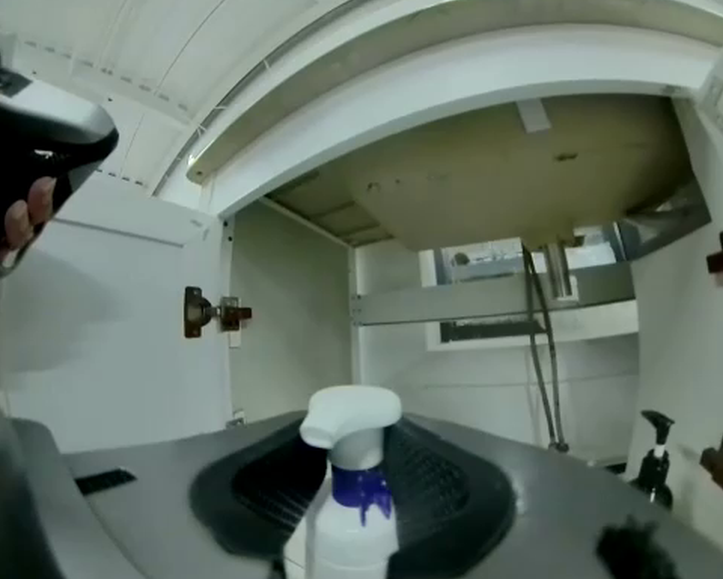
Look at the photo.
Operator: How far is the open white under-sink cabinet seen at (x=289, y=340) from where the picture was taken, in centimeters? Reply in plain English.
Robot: Along the camera's viewing axis, the open white under-sink cabinet seen at (x=289, y=340) is 40.5 centimeters out.
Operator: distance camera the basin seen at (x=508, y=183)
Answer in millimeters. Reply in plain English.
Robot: From the viewpoint of this photo, the basin seen at (x=508, y=183) is 217 millimeters away.
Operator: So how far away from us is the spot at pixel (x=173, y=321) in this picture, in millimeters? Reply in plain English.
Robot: The spot at pixel (x=173, y=321) lies at roughly 212 millimeters from the camera.
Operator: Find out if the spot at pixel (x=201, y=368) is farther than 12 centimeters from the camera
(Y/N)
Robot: Y
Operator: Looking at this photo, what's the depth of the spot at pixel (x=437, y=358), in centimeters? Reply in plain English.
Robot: The spot at pixel (x=437, y=358) sits 55.2 centimeters from the camera.
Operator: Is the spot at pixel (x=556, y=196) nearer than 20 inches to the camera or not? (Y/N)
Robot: Y
